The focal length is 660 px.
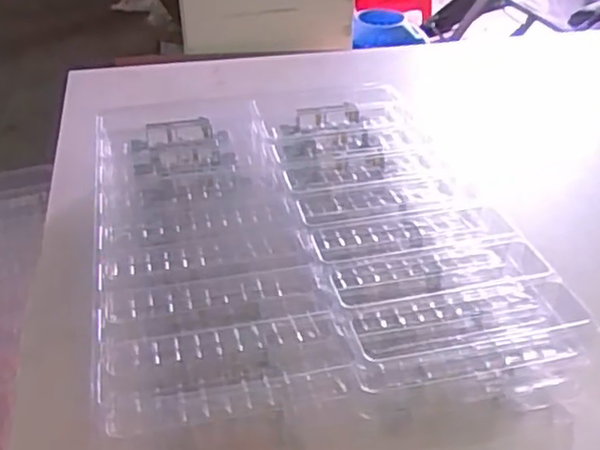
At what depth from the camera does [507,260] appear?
541 mm

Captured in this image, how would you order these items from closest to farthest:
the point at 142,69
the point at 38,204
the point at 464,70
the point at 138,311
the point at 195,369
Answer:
the point at 195,369 < the point at 138,311 < the point at 38,204 < the point at 142,69 < the point at 464,70

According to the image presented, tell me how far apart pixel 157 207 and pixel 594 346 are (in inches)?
15.87

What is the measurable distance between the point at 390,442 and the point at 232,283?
0.166 meters

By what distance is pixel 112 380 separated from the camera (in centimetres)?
44.3

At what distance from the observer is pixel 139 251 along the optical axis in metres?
0.565

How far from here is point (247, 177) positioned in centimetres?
66.7

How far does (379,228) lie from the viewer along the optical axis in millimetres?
589

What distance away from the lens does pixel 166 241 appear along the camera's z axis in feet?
1.915

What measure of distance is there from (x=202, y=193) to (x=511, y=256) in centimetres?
29.8

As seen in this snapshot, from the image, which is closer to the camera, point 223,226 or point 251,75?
point 223,226

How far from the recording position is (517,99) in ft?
3.749

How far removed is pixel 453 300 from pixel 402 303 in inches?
1.66

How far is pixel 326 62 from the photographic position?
1119mm

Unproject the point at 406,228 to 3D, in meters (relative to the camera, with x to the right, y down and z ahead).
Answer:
(0.096, 0.003, 0.598)

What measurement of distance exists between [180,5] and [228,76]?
1.398m

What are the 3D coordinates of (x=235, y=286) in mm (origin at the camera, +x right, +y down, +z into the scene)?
(-51, 48, 516)

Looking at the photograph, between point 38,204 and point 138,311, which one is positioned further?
point 38,204

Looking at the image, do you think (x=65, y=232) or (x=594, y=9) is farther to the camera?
(x=594, y=9)

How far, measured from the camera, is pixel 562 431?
1.592ft

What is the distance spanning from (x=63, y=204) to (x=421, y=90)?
2.218 feet

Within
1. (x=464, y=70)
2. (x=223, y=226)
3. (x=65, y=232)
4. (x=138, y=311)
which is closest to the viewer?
(x=138, y=311)

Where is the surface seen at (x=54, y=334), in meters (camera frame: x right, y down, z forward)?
(-0.219, 0.097, 0.582)
